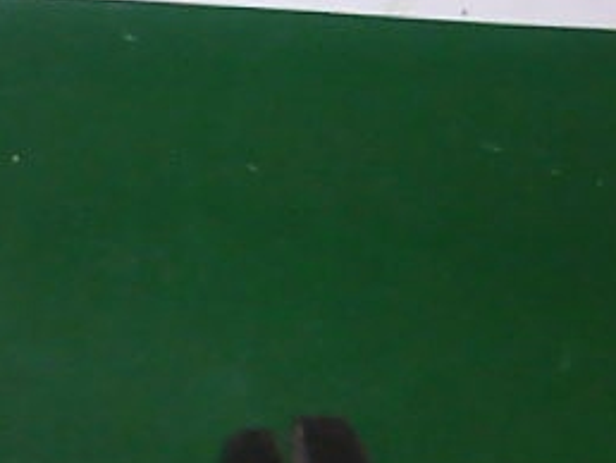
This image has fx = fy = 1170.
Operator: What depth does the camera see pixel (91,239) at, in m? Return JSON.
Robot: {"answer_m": 0.294}
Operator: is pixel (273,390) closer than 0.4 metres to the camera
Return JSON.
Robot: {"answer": true}
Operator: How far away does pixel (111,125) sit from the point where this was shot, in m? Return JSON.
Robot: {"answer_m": 0.309}
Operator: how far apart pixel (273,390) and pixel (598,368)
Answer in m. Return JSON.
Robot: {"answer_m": 0.075}
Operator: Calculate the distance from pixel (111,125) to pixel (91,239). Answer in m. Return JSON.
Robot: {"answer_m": 0.034}
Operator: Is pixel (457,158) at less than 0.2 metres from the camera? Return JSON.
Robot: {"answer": false}
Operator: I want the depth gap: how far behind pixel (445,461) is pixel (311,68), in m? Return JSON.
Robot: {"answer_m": 0.049}
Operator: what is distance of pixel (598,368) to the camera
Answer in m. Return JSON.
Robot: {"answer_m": 0.273}
